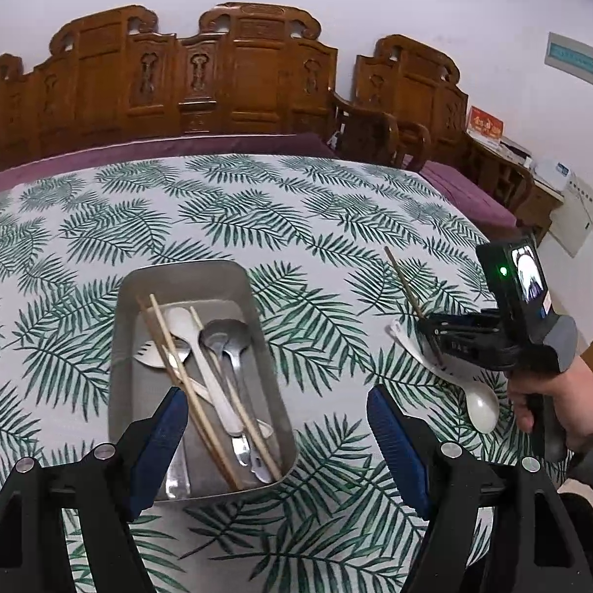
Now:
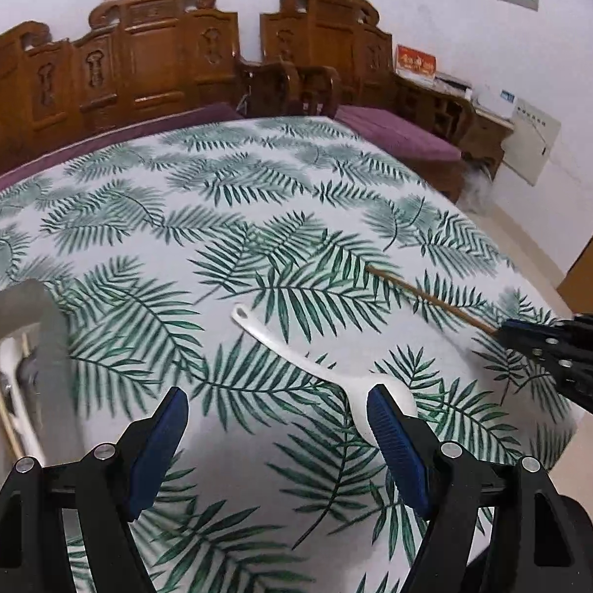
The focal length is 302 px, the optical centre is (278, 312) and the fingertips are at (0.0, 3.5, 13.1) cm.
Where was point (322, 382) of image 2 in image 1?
[445, 384]
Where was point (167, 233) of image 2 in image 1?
[321, 253]
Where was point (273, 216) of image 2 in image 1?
[399, 258]
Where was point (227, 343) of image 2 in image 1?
[385, 348]
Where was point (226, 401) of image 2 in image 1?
[389, 388]
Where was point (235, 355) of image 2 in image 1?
[391, 357]
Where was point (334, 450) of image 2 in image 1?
[453, 429]
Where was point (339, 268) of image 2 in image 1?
[448, 308]
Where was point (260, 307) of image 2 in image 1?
[402, 326]
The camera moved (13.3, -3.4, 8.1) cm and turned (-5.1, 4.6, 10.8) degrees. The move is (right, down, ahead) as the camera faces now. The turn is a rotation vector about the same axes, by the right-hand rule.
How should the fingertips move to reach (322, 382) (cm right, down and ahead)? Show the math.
Same point in image 1: (445, 384)
Lens distortion: too large to triangulate
Estimated depth ≈ 22.2 cm
Right of the camera ≈ 3.3 cm
Down from the camera ≈ 5.3 cm
From the fingertips = (right, down, depth) − fingertips = (3.3, 5.3, 22.2) − (0.0, 3.5, 13.1) = (3.3, 1.8, 9.1) cm
Would the fingertips close on that exact spot? no
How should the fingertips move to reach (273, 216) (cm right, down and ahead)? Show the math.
Same point in image 1: (399, 258)
Lens distortion: too large to triangulate
Estimated depth ≈ 34.7 cm
Right of the camera ≈ -0.6 cm
Down from the camera ≈ -11.5 cm
From the fingertips = (right, down, depth) − fingertips = (-0.6, -11.5, 34.7) − (0.0, 3.5, 13.1) = (-0.6, -15.0, 21.6) cm
Would the fingertips close on that exact spot? no
